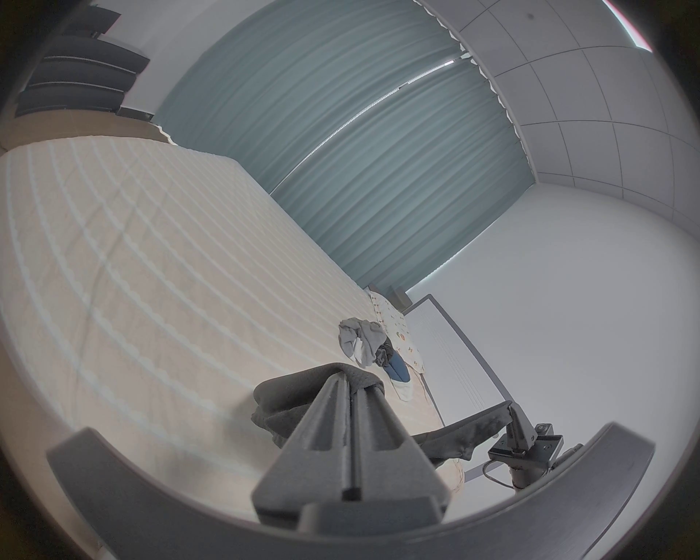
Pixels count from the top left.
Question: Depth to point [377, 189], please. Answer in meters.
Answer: 1.579 meters.

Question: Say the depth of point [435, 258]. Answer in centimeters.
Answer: 194.4 centimeters.

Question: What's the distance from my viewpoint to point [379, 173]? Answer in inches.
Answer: 59.7 inches.

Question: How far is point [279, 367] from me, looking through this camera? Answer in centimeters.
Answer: 40.1 centimeters.

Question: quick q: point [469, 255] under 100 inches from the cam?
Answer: Yes.

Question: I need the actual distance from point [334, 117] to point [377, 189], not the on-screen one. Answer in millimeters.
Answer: 722 millimeters.

